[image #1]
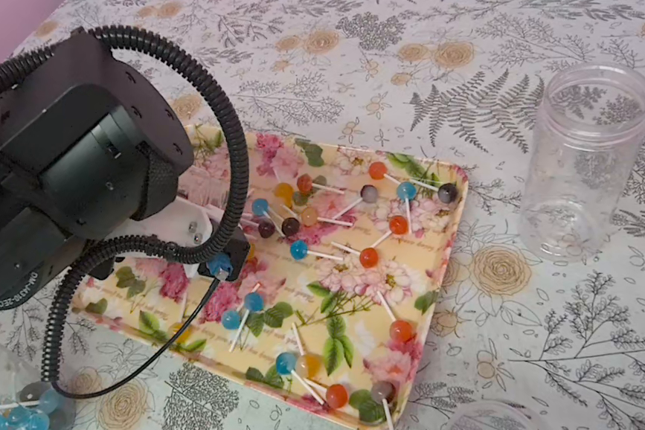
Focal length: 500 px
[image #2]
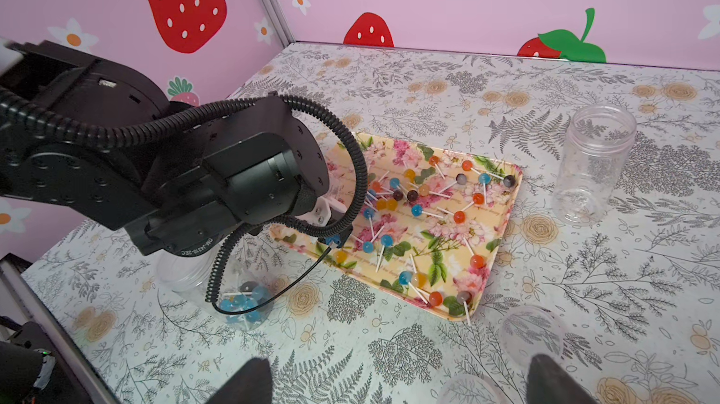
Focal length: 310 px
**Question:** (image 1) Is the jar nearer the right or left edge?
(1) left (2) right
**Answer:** 2

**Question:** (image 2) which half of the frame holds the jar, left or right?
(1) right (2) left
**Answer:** 1

